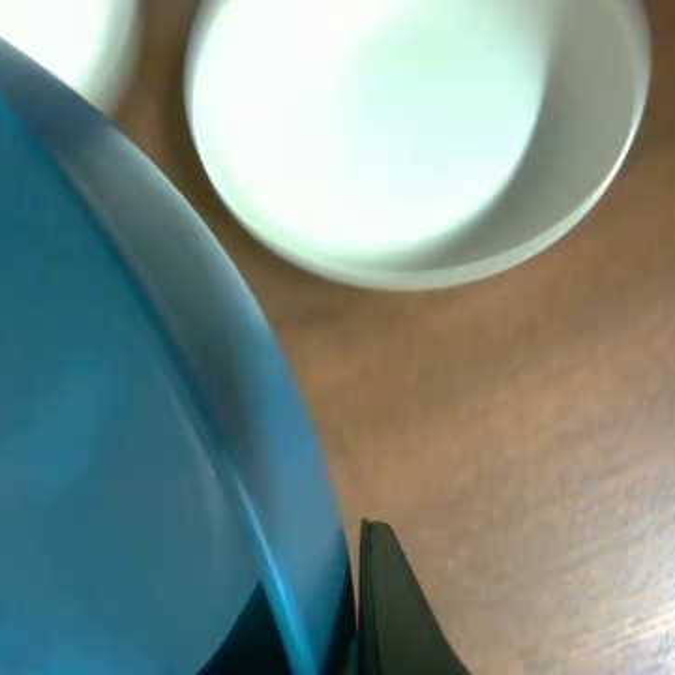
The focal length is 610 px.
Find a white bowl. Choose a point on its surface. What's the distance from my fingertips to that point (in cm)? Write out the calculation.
Where the fingertips would meet: pixel (321, 558), depth ≈ 9.5 cm
White bowl: pixel (413, 124), depth ≈ 31.9 cm
Ahead = object depth - fingertip depth = 31.9 - 9.5 = 22.4 cm
Right of the fingertips ≈ 4.8 cm
Down from the fingertips ≈ -14.5 cm
Distance = √(ahead² + right² + down²) = √(22.4² + 4.8² + (-14.5)²) = 27.1 cm
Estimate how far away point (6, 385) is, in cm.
13.4
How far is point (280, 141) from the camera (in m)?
0.32
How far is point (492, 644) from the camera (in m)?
0.26
